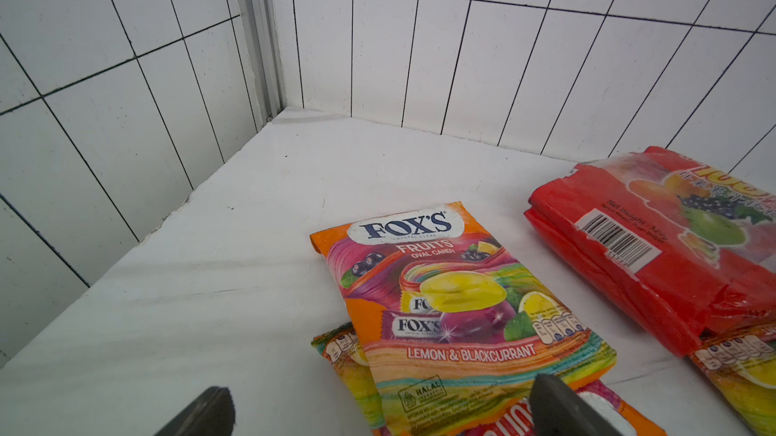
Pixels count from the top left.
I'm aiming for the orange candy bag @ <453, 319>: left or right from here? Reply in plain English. The orange candy bag @ <453, 319> lies to the gripper's right.
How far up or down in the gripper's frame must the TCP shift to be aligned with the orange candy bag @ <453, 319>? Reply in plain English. For the arm to point straight at the orange candy bag @ <453, 319>, its up/down shift in the end effector's frame is 3.4 centimeters down.
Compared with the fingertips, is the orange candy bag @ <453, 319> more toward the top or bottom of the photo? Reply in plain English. The orange candy bag @ <453, 319> is nearer the top of the photo than the fingertips.
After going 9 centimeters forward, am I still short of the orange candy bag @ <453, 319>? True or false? False.
